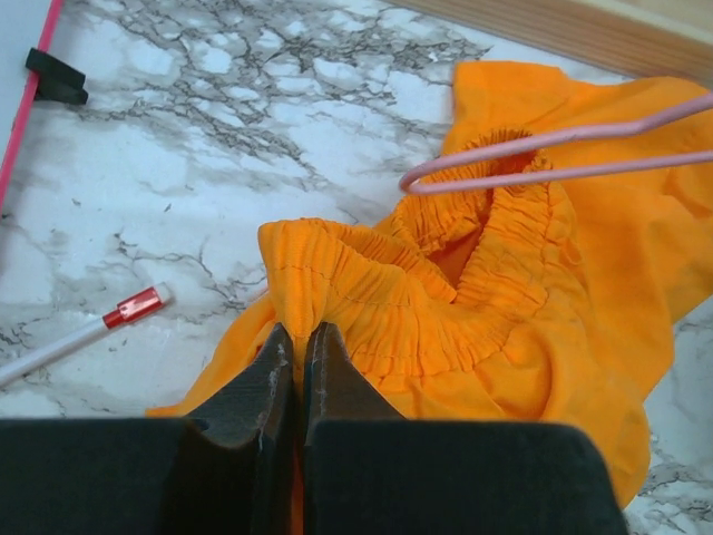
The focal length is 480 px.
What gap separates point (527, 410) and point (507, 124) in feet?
0.749

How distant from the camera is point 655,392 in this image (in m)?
0.371

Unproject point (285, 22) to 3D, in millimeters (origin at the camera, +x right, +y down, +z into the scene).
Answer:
(-54, -186, 365)

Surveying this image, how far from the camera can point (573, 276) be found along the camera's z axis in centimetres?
31.6

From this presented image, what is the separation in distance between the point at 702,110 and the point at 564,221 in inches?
6.98

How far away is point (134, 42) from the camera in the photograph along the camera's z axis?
1.079 feet

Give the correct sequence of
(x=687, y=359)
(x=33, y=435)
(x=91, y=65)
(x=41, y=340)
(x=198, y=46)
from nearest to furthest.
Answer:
(x=33, y=435) → (x=41, y=340) → (x=91, y=65) → (x=198, y=46) → (x=687, y=359)

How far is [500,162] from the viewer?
1.102 feet

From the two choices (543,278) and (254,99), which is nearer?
(543,278)

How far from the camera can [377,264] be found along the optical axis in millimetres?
152

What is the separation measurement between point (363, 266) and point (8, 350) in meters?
0.239

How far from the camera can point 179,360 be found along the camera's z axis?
28.8 cm

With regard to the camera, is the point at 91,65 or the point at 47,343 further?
the point at 91,65

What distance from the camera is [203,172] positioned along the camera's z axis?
1.050 ft

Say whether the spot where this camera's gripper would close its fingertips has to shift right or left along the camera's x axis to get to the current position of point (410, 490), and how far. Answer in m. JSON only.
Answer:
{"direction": "right", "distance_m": 0.018}

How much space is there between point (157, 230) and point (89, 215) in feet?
0.138

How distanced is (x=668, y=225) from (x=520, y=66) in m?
0.167

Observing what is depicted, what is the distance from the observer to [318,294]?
13.3 cm

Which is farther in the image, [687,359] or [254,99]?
[687,359]

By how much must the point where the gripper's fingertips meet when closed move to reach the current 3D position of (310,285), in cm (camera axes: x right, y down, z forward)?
(0.2, -1.6, -1.7)

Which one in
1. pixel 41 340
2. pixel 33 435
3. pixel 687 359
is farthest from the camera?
pixel 687 359

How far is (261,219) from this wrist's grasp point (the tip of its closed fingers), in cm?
18.9

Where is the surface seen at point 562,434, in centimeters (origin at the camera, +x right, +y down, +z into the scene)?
(1.5, 1.2, 3.5)

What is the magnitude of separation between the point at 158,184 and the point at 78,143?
5.7cm

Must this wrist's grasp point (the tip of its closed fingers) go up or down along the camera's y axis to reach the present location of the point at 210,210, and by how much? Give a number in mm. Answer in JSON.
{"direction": "up", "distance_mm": 59}

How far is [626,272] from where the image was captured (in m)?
0.340

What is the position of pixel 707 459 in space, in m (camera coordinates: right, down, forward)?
(0.263, 0.144, 0.370)
